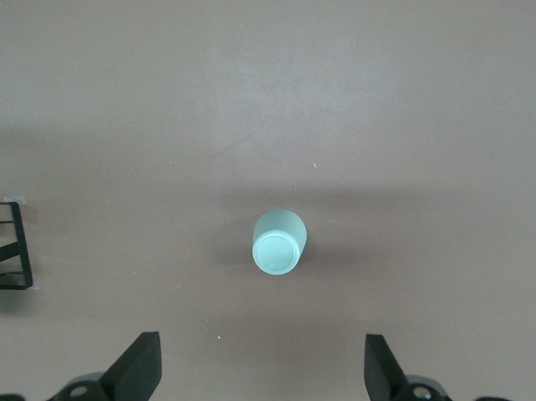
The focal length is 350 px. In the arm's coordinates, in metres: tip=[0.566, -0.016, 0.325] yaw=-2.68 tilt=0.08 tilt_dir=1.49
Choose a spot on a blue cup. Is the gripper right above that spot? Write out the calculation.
Blue cup: at (280, 233)
Where the gripper would land: (288, 221)
Error right in the image: about -0.008 m
Error up in the image: about -0.006 m
Image right, in the arm's axes = (cos(yaw), sin(yaw)) = (cos(-2.68), sin(-2.68)) = (-0.895, -0.445)
Image up, in the arm's axes = (-sin(yaw), cos(yaw)) = (0.445, -0.895)
Move = error right * image right + error up * image up = -0.008 * (-0.895, -0.445) + (-0.006) * (0.445, -0.895) = (0.004, 0.009) m
Target = tip + move = (0.566, -0.016) + (0.004, 0.009) = (0.570, -0.007) m
Distance to move = sqrt(0.004^2 + 0.009^2) = 0.010 m
Lined up (within 0.02 m)? 0.010 < 0.02, so yes
